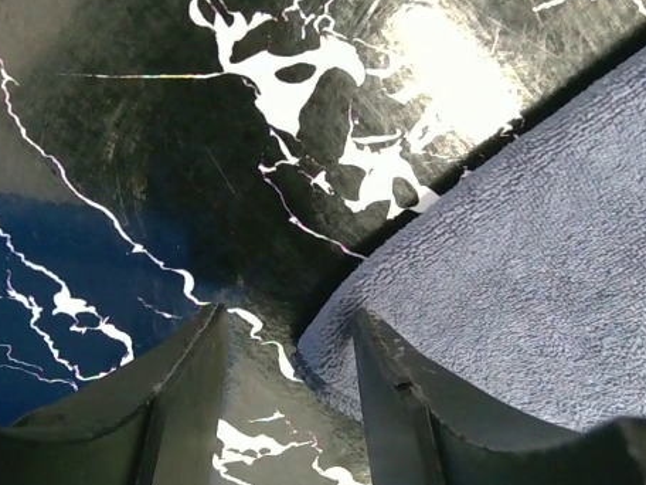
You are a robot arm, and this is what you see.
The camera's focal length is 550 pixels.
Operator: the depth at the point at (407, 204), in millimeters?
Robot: about 153mm
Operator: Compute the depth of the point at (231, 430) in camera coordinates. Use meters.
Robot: about 0.182m
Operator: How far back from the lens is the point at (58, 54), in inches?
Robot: about 5.1in
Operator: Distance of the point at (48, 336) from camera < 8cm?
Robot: no
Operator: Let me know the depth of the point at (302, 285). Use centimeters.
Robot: about 16.1cm
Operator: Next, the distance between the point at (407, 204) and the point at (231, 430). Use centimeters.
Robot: about 9.5cm
